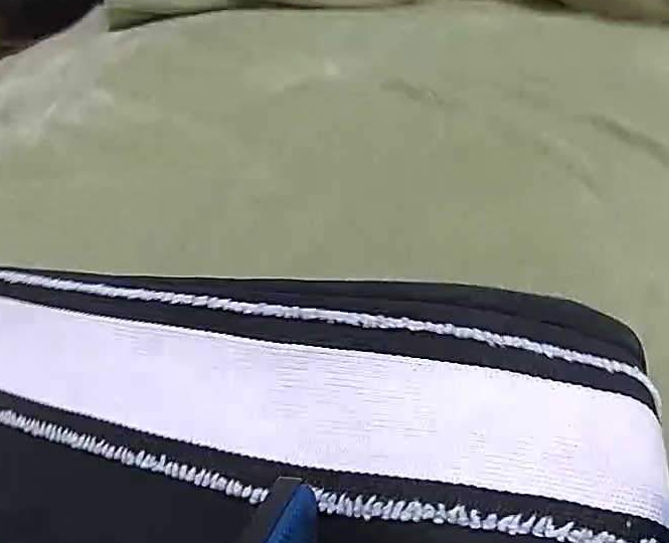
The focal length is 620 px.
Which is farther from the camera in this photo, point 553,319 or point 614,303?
point 614,303

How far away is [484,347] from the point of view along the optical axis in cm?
11.0

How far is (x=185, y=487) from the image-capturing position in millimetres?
120

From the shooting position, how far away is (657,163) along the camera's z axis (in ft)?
0.923

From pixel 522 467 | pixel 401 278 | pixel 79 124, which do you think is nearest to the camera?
pixel 522 467

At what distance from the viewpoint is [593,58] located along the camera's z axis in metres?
0.406

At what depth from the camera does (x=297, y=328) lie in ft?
0.422

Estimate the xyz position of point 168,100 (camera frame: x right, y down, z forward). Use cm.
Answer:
(-12.9, -12.8, 44.6)

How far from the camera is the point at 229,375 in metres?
0.129

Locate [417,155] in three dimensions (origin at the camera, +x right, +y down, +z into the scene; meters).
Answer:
(0.042, -0.060, 0.316)

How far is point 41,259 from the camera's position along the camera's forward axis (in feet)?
0.978

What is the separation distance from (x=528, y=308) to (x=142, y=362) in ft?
0.289

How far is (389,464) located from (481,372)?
23 mm

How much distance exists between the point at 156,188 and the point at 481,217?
0.179 metres

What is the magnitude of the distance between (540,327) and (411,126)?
0.251 metres

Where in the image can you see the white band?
[285,373]

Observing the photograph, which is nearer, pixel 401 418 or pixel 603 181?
pixel 401 418

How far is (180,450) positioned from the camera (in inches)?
4.89
